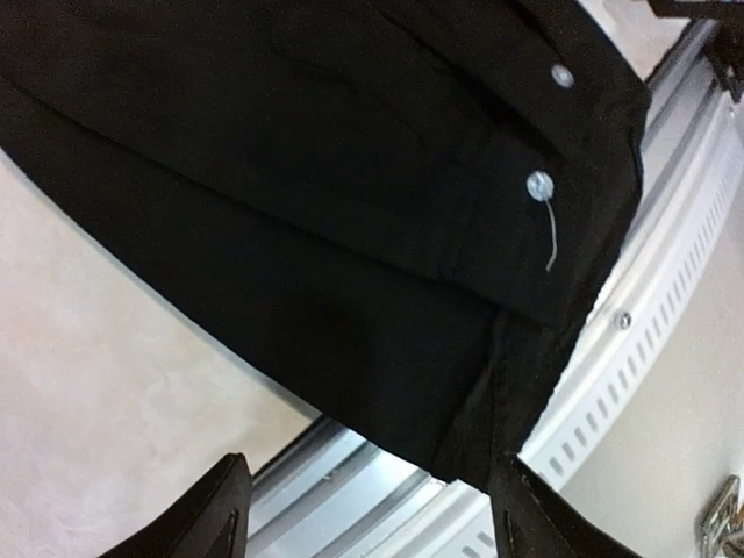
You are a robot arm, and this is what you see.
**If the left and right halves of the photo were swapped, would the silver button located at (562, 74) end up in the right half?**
No

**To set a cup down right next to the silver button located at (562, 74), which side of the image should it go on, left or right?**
Right

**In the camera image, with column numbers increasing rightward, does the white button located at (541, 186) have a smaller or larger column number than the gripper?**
Larger

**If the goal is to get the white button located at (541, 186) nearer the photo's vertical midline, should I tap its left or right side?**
Right

